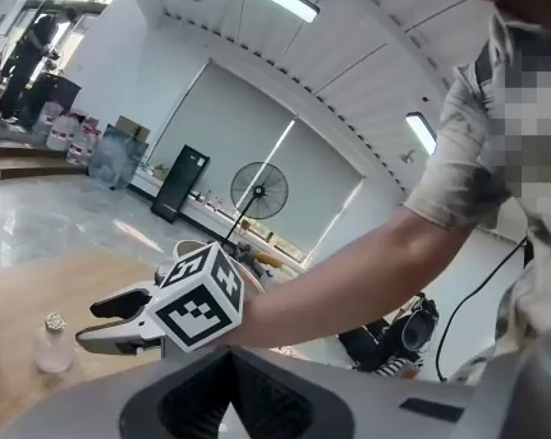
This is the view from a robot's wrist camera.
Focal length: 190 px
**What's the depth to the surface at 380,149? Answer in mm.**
3469 mm from the camera.

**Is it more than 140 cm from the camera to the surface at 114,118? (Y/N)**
Y

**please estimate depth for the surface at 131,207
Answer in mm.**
Depth: 2113 mm.

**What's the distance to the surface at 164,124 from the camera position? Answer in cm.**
Roughly 277.3 cm from the viewpoint.

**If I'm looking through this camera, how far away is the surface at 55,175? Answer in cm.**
The camera is 138.2 cm from the surface at 55,175.

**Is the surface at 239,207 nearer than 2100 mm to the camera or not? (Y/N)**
N

